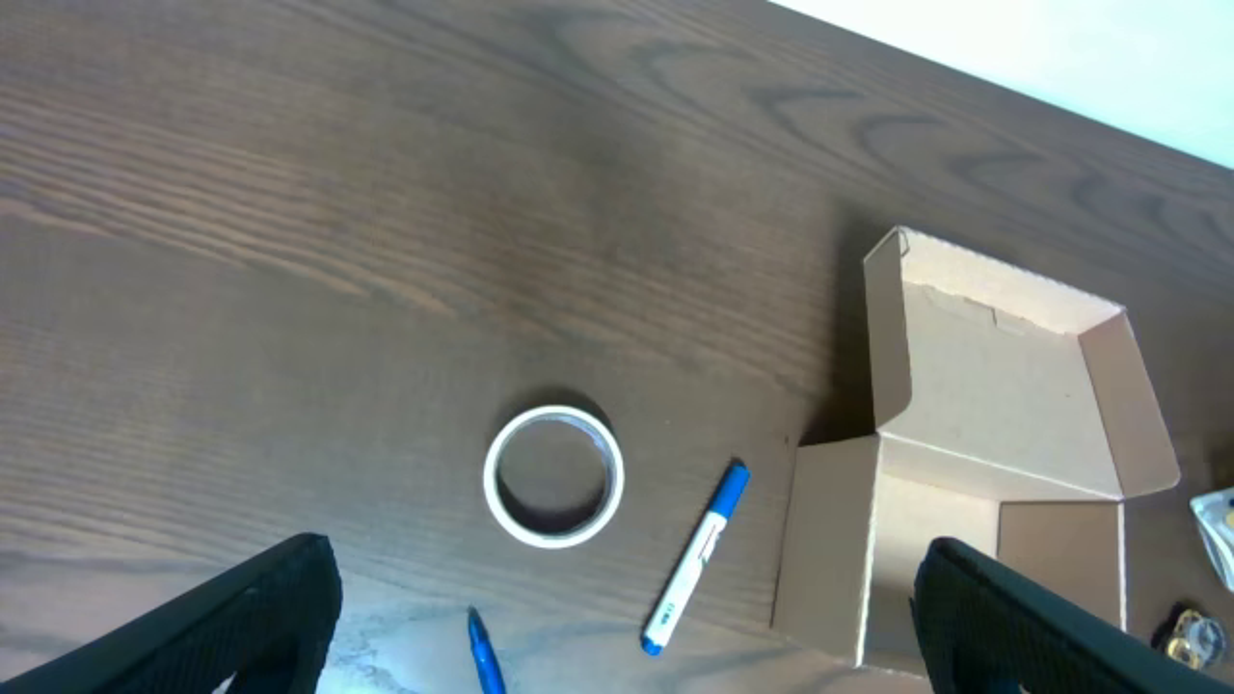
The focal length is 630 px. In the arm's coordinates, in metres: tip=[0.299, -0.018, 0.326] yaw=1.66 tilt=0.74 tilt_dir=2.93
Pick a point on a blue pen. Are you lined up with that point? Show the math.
Blue pen: at (662, 623)
Where the gripper would land if it went straight down: (485, 517)
Error right in the picture ≈ 0.119 m
Error up in the picture ≈ -0.067 m
Picture right, in the arm's axes = (cos(yaw), sin(yaw)) = (cos(1.66), sin(1.66)) = (-0.089, 0.996)
Picture up, in the arm's axes = (-sin(yaw), cos(yaw)) = (-0.996, -0.089)
Move = error right · picture right + error up · picture up = 0.119 · (-0.089, 0.996) + (-0.067) · (-0.996, -0.089) = (0.056, 0.124) m
Goal = tip + move = (0.299, -0.018) + (0.056, 0.124) = (0.355, 0.106) m
Distance to move = √(0.056² + 0.124²) = 0.136 m
Lined up (within 0.02 m)? 0.136 ≥ 0.02, so no
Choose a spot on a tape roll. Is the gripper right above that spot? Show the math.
Tape roll: at (554, 413)
Where the gripper would land if it went straight down: (485, 517)
Error right in the picture ≈ 0.041 m
Error up in the picture ≈ 0.069 m
Picture right, in the arm's axes = (cos(yaw), sin(yaw)) = (cos(1.66), sin(1.66)) = (-0.089, 0.996)
Picture up, in the arm's axes = (-sin(yaw), cos(yaw)) = (-0.996, -0.089)
Move = error right · picture right + error up · picture up = 0.041 · (-0.089, 0.996) + 0.069 · (-0.996, -0.089) = (-0.072, 0.035) m
Goal = tip + move = (0.299, -0.018) + (-0.072, 0.035) = (0.227, 0.017) m
Distance to move = √((-0.072)² + 0.035²) = 0.080 m
Lined up (within 0.02 m)? 0.080 ≥ 0.02, so no
